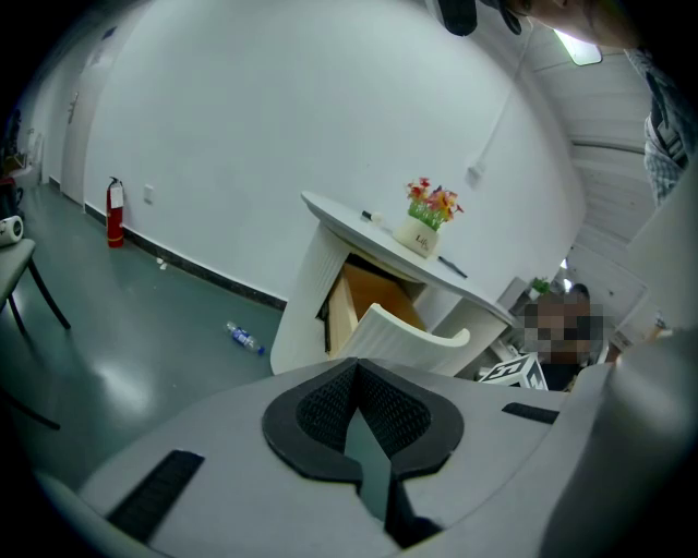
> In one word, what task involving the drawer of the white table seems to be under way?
Opening
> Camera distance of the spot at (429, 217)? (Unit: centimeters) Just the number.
39.4
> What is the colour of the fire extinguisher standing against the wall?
Red
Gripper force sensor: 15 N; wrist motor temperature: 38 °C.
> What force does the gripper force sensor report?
15 N
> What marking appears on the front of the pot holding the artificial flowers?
Dark lettering
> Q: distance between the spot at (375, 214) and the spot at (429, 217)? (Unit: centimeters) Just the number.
24.9
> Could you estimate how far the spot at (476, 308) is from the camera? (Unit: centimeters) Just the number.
69.9
